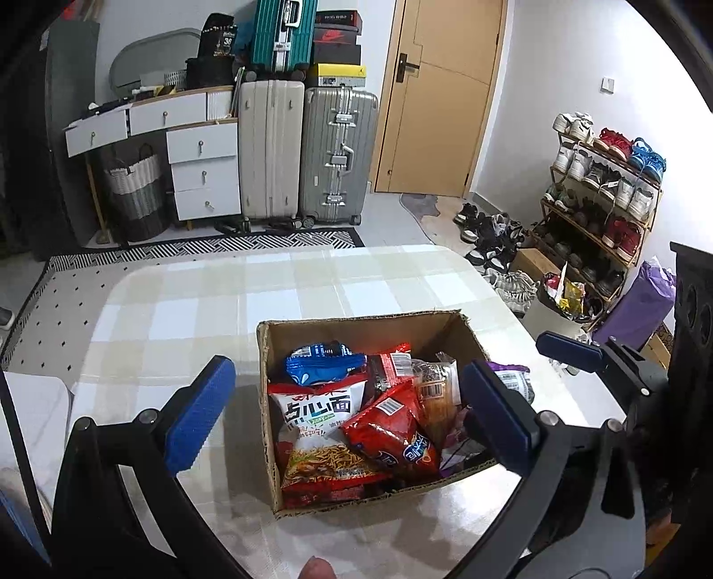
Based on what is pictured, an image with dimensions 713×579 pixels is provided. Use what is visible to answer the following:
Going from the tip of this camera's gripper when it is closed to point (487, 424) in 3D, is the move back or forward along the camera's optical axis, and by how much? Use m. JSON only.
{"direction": "back", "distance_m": 0.050}

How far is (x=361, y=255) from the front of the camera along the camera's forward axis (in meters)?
0.575

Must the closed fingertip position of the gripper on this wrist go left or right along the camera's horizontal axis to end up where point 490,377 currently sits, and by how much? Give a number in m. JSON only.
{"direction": "right", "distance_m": 0.054}

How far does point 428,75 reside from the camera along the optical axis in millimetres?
1615

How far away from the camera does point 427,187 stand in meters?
2.361

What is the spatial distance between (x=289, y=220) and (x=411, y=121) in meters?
1.261

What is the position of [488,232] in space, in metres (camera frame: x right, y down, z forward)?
(1.029, -0.352, 1.844)

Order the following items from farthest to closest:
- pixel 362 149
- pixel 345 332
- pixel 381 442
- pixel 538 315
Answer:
1. pixel 362 149
2. pixel 538 315
3. pixel 345 332
4. pixel 381 442

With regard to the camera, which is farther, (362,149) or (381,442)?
(362,149)

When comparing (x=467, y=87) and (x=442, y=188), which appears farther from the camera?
(x=442, y=188)

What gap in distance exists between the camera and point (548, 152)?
1548mm

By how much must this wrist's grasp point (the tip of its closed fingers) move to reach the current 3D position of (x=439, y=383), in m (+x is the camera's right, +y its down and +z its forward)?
(0.084, 0.063, 0.105)

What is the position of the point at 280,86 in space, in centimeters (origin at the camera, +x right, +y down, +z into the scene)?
(-34.8, -96.5, 108.1)

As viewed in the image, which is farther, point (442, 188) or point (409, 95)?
point (442, 188)

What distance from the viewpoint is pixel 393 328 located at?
0.284 m

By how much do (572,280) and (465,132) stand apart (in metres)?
1.554

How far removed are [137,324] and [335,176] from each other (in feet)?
4.499

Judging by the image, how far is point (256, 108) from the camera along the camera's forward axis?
3.657 feet

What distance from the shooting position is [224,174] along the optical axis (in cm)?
129.4

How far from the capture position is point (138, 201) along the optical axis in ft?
3.784

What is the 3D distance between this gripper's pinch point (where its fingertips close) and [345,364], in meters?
0.137

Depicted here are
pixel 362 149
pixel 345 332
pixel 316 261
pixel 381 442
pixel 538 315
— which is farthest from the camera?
pixel 362 149

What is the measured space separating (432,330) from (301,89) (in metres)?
1.365

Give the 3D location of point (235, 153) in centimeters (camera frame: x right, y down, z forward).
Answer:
(-60.6, -66.4, 123.6)

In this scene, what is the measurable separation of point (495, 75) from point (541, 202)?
126.7 centimetres

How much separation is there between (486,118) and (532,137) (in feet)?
1.667

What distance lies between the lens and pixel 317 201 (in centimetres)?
158.6
